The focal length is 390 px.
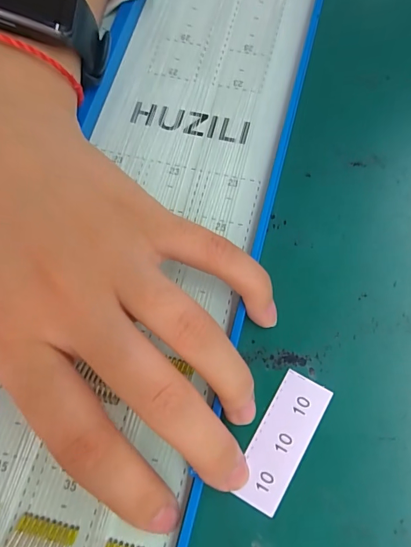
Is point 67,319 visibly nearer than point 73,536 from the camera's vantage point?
Yes

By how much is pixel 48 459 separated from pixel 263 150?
0.141 meters

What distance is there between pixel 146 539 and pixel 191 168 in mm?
136

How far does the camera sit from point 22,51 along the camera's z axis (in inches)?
5.59

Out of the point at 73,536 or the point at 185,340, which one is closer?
the point at 185,340

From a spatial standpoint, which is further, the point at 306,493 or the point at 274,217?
the point at 274,217

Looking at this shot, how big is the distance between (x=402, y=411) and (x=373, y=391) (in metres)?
0.012

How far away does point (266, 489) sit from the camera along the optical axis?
0.446 feet

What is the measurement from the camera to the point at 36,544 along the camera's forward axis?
0.452 feet

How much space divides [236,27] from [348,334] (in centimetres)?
14.8

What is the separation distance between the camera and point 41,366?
117 mm

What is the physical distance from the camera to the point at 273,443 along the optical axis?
0.139m

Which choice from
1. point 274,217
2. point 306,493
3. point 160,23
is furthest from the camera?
point 160,23

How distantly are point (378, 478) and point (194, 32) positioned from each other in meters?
0.201

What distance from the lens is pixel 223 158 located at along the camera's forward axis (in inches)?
6.47

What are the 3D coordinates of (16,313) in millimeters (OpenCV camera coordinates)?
(-51, 11, 118)

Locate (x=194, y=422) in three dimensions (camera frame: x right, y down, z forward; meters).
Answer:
(-0.002, 0.042, 0.114)

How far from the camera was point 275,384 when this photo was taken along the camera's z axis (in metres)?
0.144

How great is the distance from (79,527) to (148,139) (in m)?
0.147

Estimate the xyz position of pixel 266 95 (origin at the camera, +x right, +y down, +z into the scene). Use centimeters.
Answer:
(2.8, -8.0, 16.8)

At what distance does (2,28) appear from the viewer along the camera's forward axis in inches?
5.55

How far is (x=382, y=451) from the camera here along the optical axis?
13.1cm

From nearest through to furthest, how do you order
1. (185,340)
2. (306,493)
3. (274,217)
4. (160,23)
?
(185,340) → (306,493) → (274,217) → (160,23)
